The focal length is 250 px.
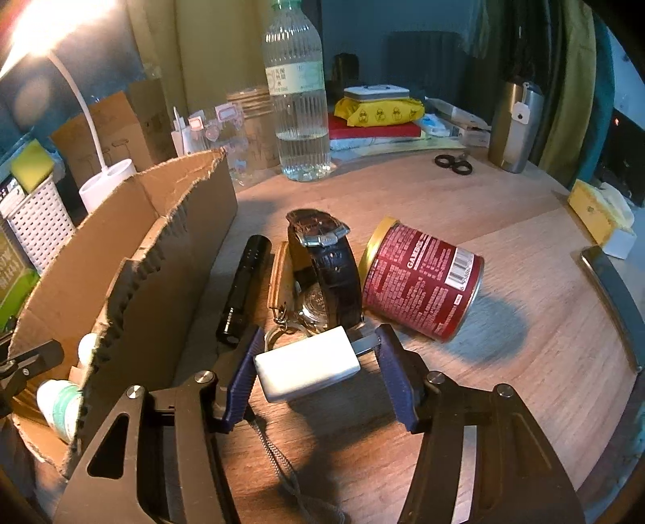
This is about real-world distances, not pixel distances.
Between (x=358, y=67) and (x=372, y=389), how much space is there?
0.589m

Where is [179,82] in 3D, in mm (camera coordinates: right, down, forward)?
(-231, -300, 281)

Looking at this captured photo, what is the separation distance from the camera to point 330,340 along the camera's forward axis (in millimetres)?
102

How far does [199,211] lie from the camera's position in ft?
0.519

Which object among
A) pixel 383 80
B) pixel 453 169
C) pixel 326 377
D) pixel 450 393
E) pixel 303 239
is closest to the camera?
pixel 450 393

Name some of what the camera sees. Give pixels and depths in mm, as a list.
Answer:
- white charger (308, 365): 96 mm

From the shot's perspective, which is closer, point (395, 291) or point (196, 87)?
point (395, 291)

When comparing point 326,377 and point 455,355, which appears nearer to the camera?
point 326,377

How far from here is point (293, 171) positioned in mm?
279

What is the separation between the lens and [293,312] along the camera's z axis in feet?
0.505

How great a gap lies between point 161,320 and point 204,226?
0.080 meters

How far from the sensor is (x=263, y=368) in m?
0.094

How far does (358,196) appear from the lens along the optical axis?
252mm

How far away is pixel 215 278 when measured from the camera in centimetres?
18.3

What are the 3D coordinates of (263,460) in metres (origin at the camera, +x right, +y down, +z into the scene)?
(-0.029, 0.100, 0.095)

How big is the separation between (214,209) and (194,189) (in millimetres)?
39

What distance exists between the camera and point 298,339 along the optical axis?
14.6 cm
